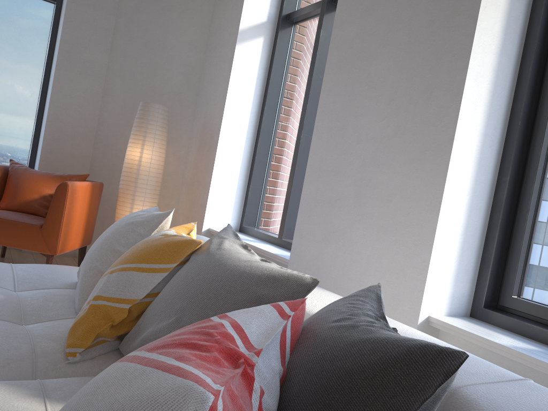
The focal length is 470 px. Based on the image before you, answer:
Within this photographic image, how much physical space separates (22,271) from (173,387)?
205 centimetres

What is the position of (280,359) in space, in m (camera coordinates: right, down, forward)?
(0.01, 0.23, 0.72)

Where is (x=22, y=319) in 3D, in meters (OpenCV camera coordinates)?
(-0.87, 0.39, 1.64)

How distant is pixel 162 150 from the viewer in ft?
13.5

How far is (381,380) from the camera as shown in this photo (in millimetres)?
609

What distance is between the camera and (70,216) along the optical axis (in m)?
3.48

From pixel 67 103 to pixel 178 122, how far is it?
1.08 metres

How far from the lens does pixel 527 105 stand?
2107mm

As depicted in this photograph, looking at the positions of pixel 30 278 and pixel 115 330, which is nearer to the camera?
pixel 115 330

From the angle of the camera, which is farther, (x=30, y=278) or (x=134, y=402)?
(x=30, y=278)

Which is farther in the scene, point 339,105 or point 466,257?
point 339,105

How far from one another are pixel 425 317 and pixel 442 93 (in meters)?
0.96

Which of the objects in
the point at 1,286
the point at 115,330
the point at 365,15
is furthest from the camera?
the point at 365,15

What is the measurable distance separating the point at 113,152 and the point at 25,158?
37.5 inches

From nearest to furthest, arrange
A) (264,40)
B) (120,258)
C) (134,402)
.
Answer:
(134,402), (120,258), (264,40)

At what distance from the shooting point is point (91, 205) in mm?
3904

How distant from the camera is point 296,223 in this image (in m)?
2.81

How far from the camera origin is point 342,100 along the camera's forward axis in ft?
8.59

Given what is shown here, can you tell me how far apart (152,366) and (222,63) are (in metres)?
3.82

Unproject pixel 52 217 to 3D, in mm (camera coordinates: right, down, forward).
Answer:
(-1581, 82, 3391)

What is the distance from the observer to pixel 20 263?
406 cm

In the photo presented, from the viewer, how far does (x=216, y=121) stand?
4.00 meters

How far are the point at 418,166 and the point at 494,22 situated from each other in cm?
67
